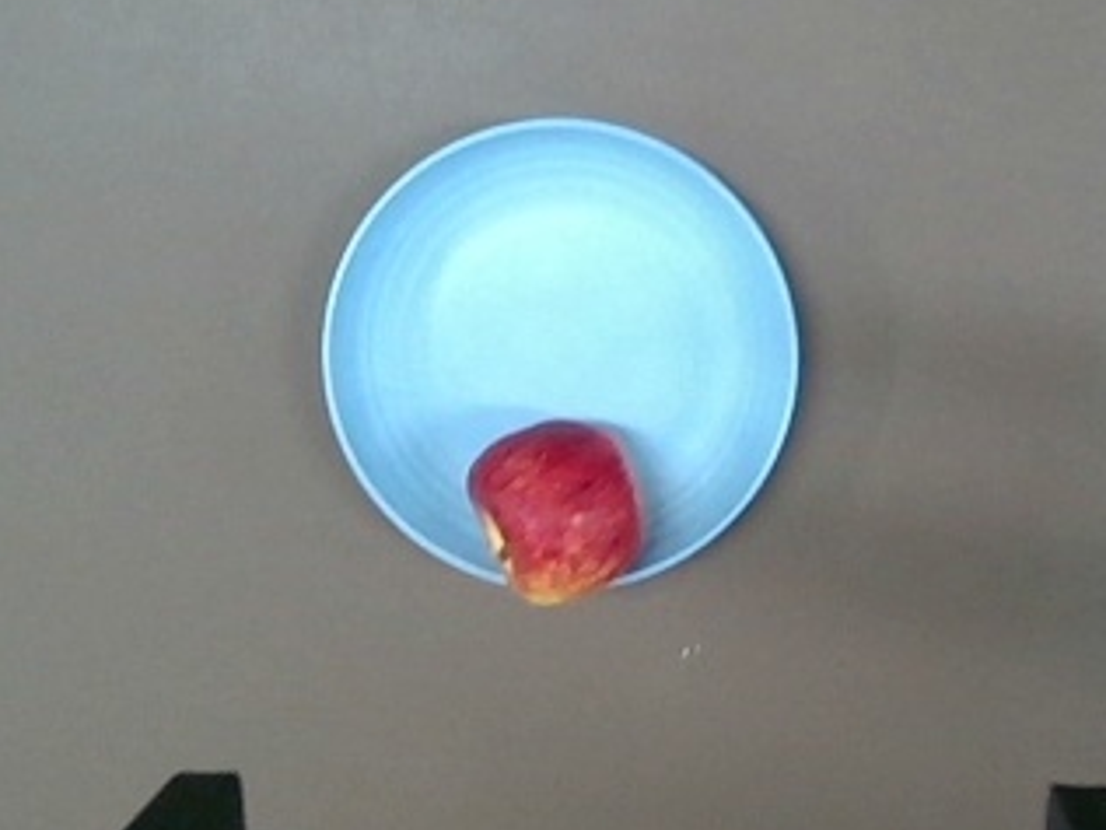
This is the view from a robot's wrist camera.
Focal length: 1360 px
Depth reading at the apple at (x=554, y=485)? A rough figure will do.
~532 millimeters
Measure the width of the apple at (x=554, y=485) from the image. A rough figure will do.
~62 millimeters
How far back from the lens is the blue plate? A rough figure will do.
~584 millimeters
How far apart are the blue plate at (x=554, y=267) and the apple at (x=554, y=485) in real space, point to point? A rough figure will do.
~103 millimeters
